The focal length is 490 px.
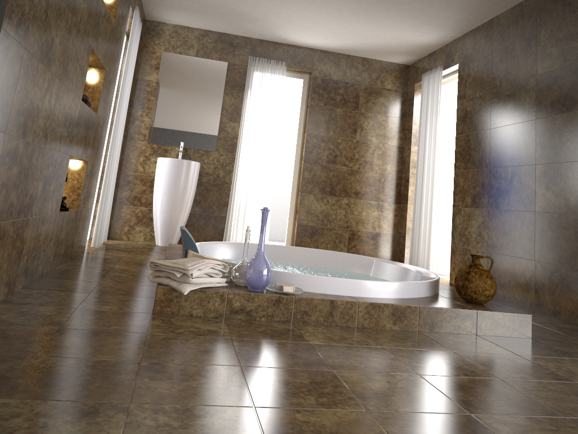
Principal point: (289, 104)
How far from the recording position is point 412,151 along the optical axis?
19.4 ft

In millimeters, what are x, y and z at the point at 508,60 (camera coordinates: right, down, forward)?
(1933, -387, 4300)

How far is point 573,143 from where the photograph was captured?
342 centimetres

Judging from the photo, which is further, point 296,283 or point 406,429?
point 296,283

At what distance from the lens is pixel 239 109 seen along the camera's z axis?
5.77 m

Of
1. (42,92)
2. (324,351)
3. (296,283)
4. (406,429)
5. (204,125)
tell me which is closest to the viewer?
(406,429)

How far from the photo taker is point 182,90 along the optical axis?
5661mm

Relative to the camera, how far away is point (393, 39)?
548 cm

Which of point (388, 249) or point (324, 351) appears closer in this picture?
point (324, 351)

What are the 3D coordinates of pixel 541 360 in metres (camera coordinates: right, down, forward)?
(1.14, 1.15, 2.20)

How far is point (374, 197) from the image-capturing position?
5930mm

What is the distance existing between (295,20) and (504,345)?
3.66 m

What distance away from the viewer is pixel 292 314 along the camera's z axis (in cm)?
239

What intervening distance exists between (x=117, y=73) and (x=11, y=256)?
7.62 ft

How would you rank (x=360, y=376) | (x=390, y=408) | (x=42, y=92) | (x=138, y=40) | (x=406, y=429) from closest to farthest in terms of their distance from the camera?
(x=406, y=429) → (x=390, y=408) → (x=360, y=376) → (x=42, y=92) → (x=138, y=40)

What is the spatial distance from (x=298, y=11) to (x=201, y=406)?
4090mm

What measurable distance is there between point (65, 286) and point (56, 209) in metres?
0.50

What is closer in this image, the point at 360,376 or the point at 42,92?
the point at 360,376

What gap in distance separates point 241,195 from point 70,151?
2.73m

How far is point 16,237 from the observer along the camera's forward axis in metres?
2.28

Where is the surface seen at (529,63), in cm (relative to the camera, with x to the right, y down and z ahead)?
(198, -34, 401)

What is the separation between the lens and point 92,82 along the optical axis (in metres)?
3.75

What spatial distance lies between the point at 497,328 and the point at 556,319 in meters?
1.04
